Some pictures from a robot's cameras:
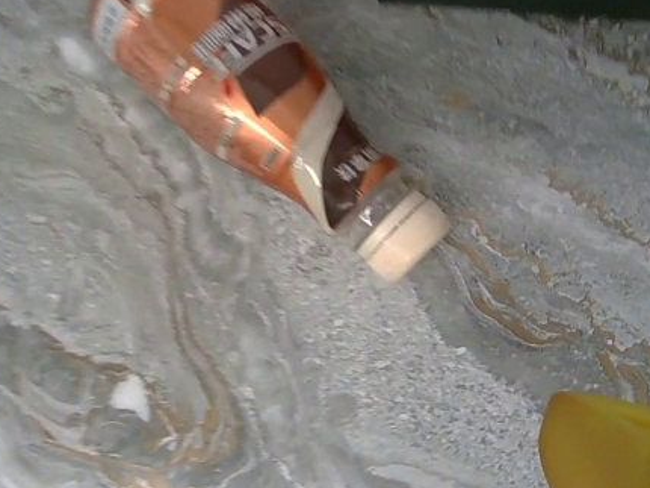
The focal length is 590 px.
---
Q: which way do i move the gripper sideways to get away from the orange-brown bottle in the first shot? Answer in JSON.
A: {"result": "right"}
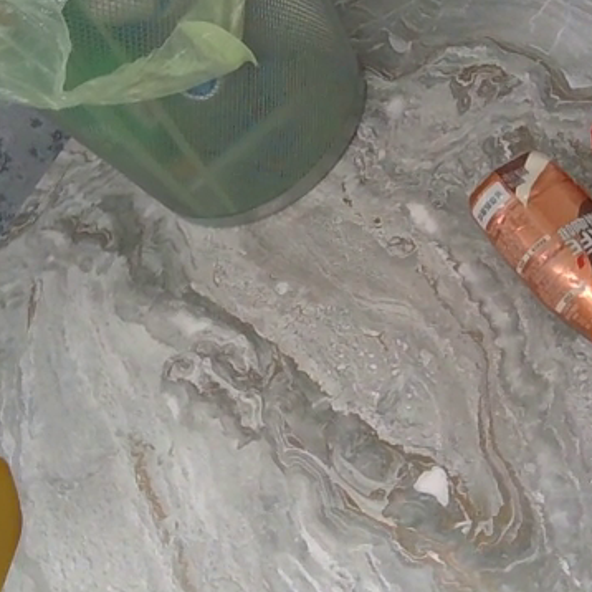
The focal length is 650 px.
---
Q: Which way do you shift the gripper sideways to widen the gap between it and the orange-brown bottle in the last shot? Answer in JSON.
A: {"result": "left"}
